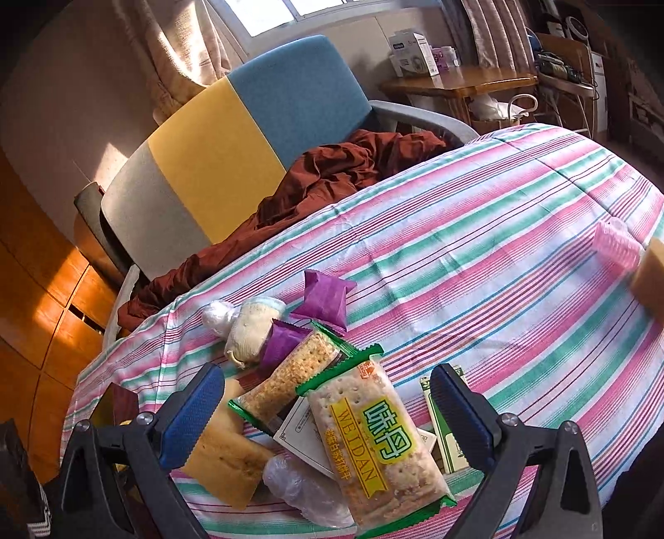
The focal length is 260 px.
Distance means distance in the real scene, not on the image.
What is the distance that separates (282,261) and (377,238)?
13.5 centimetres

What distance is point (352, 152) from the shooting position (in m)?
0.501

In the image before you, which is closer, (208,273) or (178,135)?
(208,273)

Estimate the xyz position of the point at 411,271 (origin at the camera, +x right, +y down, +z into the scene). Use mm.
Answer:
(88, -18, 253)

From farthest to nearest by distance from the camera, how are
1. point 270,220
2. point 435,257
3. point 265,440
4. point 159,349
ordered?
point 270,220
point 159,349
point 435,257
point 265,440

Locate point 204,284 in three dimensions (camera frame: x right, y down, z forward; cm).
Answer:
(-21.2, -0.9, 41.0)

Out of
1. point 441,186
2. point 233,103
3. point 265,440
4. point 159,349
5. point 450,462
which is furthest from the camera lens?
point 233,103

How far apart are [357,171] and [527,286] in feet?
1.386

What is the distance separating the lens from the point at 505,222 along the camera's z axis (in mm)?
231

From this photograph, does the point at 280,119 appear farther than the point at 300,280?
Yes

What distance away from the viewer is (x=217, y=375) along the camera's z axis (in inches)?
4.05

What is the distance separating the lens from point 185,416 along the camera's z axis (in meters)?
0.073

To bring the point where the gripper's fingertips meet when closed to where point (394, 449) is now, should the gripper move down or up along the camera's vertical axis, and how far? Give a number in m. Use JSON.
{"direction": "down", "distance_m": 0.042}

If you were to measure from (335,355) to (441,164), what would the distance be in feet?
1.096

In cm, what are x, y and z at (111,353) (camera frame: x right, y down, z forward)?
(-55.7, 16.4, 46.8)

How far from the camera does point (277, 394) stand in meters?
0.191

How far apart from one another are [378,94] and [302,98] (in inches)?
19.19

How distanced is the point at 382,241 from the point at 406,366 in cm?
15.5

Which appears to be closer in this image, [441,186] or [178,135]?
[441,186]

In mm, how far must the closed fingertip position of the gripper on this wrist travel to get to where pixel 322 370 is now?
76

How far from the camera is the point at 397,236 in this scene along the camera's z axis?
28.9 cm

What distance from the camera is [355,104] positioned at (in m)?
0.689

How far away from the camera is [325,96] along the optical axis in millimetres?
663

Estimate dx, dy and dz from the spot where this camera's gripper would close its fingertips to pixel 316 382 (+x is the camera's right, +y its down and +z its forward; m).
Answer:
(-0.007, 0.022, 0.025)

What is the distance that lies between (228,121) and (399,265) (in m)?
0.774

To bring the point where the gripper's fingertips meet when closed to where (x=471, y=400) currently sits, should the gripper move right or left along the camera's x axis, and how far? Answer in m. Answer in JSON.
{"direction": "right", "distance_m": 0.051}

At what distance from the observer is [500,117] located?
56.9 centimetres
